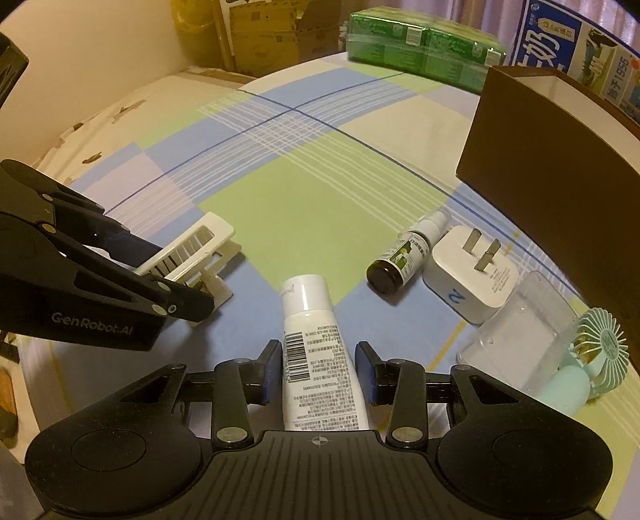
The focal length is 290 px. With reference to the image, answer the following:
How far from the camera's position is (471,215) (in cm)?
23.2

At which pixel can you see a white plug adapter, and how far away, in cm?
(468, 276), 16.7 cm

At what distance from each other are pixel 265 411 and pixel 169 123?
369 mm

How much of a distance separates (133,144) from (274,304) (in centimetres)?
30.5

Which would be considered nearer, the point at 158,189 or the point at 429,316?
the point at 429,316

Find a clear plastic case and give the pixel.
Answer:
(516,336)

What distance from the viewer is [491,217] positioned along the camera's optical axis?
9.11 inches

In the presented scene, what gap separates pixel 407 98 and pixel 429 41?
13.5 centimetres

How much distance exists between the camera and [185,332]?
0.174m

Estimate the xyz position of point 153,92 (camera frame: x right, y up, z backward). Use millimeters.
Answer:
(-788, 869, -1055)

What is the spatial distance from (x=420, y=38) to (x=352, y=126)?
0.247 m

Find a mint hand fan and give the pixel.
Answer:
(600,344)

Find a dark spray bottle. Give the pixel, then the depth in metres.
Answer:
(400, 256), 0.177 metres

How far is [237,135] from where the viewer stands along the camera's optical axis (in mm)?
296

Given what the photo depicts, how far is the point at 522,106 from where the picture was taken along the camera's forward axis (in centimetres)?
15.7

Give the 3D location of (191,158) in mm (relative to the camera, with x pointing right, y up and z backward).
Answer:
(-135, 123, -275)

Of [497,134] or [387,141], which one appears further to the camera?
[387,141]

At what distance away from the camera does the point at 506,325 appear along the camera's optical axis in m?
0.176

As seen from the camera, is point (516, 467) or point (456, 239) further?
point (456, 239)

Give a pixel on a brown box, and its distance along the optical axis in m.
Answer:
(560,160), 0.154 m

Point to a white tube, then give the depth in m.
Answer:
(308, 320), 0.138 m

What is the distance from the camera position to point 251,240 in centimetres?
21.5

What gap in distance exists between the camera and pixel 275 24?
0.804m
